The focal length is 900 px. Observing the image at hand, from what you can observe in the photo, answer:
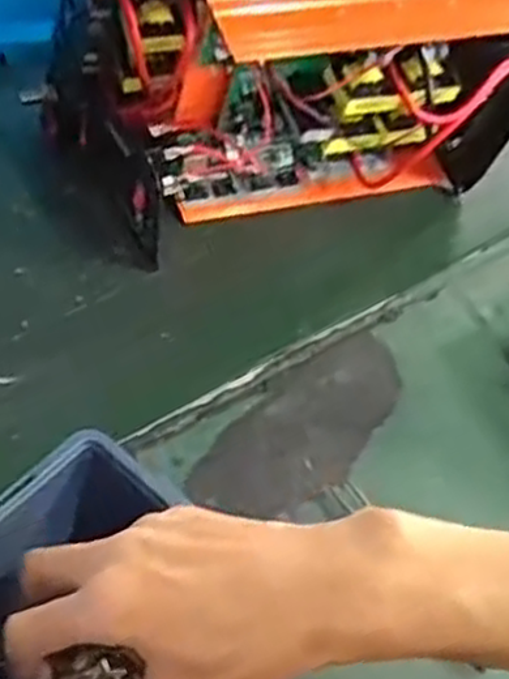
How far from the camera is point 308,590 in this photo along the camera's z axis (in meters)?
0.307

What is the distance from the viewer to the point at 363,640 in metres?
0.305

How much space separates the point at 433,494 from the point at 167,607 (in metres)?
0.219

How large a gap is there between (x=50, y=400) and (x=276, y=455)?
13.1 centimetres

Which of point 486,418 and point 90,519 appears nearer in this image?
point 90,519

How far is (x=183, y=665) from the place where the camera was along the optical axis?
31.7cm

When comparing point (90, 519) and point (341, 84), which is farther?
point (341, 84)

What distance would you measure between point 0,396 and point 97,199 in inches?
7.04

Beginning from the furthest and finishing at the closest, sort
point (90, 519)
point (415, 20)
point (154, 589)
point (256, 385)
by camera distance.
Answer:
point (415, 20) > point (256, 385) > point (90, 519) > point (154, 589)

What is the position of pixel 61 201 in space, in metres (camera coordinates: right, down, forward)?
(-0.130, -0.090, 0.620)

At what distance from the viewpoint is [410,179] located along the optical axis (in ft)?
2.310

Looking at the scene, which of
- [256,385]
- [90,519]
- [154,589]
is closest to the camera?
[154,589]

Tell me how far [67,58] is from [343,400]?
294 mm

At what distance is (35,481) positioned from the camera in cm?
37.0

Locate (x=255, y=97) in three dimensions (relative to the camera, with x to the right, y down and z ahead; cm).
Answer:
(-0.3, -14.8, 61.6)

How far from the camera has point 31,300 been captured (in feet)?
1.815

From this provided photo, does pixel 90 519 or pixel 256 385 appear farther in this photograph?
pixel 256 385

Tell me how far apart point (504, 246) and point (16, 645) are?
46.1 cm

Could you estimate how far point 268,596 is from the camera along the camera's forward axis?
0.308 m

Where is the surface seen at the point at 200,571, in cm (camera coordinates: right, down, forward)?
(-1.9, 8.2, 31.3)

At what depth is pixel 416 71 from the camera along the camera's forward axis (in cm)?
62.9

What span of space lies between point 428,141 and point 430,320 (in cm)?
13.2

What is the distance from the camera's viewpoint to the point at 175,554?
1.055ft
